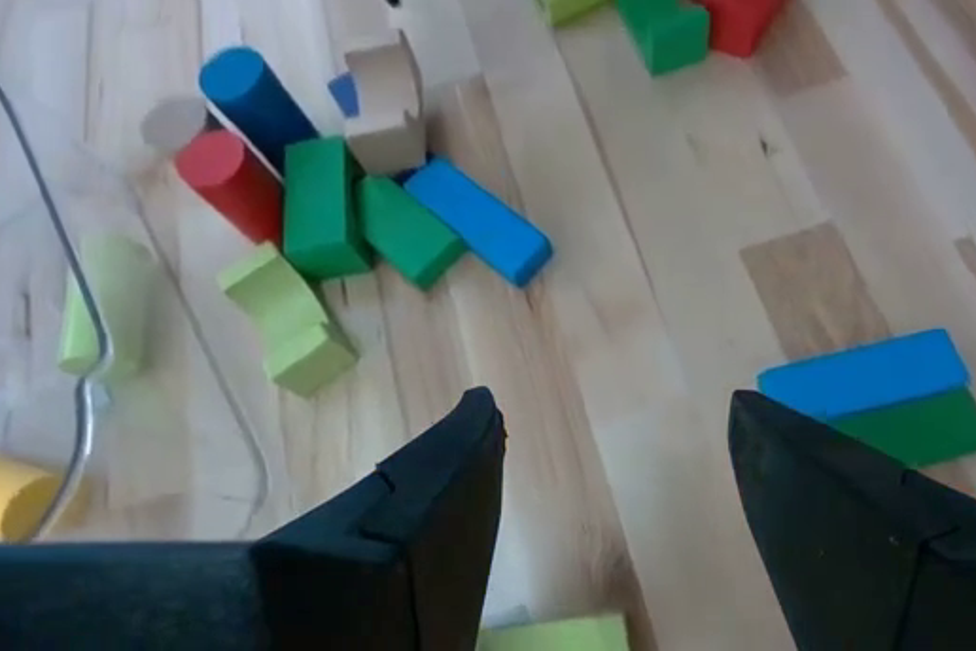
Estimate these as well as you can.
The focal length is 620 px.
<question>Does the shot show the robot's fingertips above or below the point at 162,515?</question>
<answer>above</answer>
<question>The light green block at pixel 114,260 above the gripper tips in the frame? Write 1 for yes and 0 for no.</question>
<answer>1</answer>
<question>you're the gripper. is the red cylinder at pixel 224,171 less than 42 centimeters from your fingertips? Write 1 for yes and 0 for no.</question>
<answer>1</answer>
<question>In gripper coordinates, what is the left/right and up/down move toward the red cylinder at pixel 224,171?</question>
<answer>left: 15.1 centimeters, up: 2.6 centimeters</answer>
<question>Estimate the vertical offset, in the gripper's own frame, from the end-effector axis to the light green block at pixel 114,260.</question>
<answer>down: 2.4 centimeters</answer>
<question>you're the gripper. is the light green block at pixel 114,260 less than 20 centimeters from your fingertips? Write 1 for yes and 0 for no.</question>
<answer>0</answer>
